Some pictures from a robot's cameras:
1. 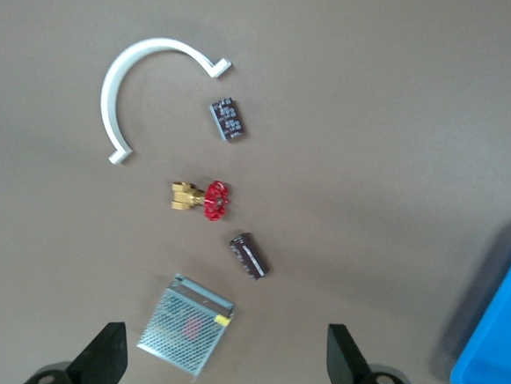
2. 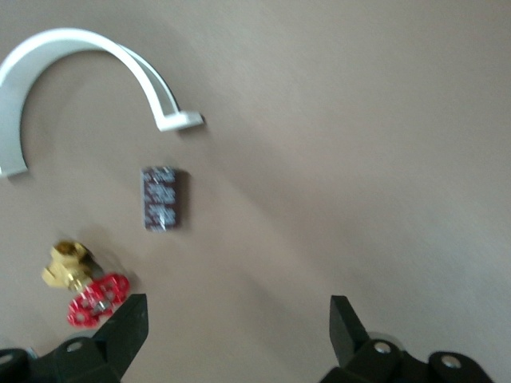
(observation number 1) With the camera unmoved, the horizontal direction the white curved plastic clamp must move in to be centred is right.
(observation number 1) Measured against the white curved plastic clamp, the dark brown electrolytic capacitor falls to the right in the image.
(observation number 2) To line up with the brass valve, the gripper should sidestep left.
